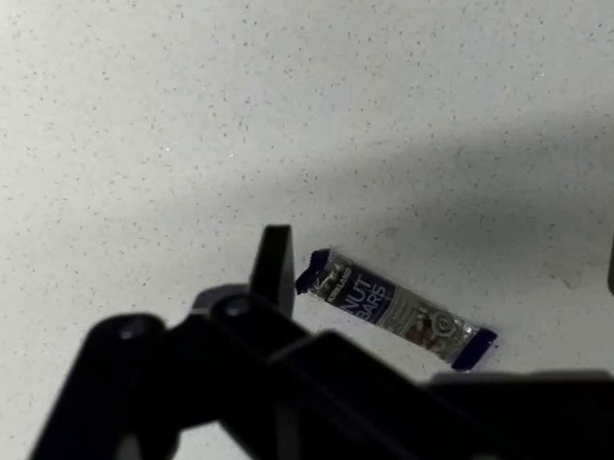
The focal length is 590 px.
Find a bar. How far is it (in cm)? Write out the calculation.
Pixel: (396, 310)
Edges: (308, 267), (484, 352)
Span in the image = √((484 − 308)² + (352 − 267)²) = 195 px
Physical span ≈ 15.9 cm
Distance from the camera = focal length × physical span / span in the image = 590 × 15.9 / 195 = 48.1 cm
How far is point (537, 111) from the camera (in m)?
0.436
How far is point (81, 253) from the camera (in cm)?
45.2
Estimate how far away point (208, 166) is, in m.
0.437
